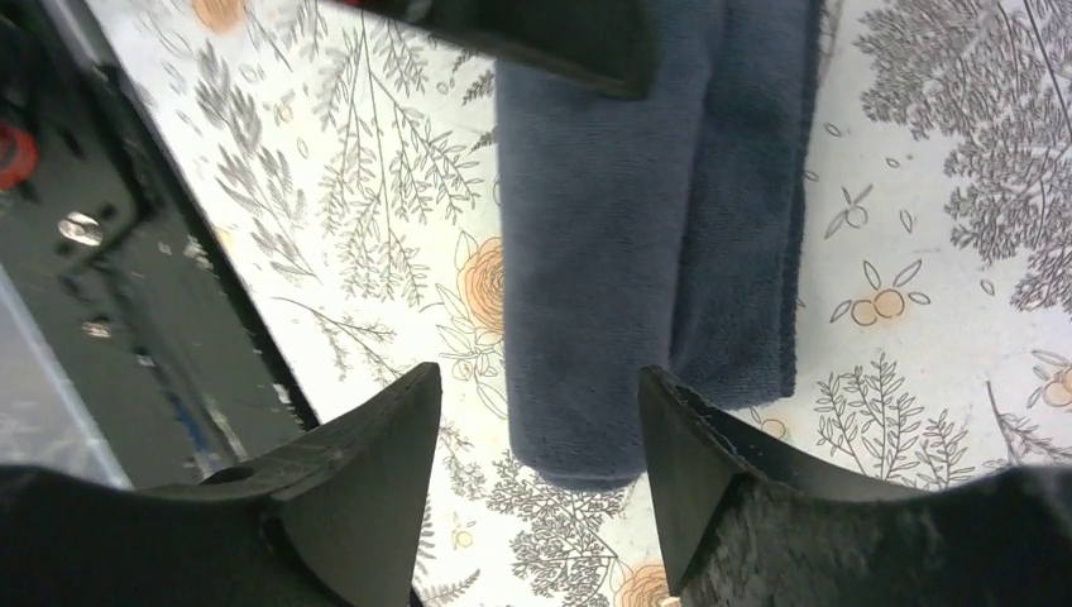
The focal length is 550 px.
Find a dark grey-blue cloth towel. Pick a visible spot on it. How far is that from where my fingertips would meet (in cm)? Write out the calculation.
Where the fingertips would meet: at (537, 374), depth ≈ 14.9 cm
Dark grey-blue cloth towel: at (652, 195), depth ≈ 15.8 cm
Ahead = object depth - fingertip depth = 15.8 - 14.9 = 0.9 cm
Right of the fingertips ≈ 3.3 cm
Down from the fingertips ≈ -5.0 cm
Total distance = √(ahead² + right² + down²) = √(0.9² + 3.3² + (-5.0)²) = 6.1 cm
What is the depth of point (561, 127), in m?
0.153
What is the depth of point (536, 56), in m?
0.122
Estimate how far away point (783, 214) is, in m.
0.178
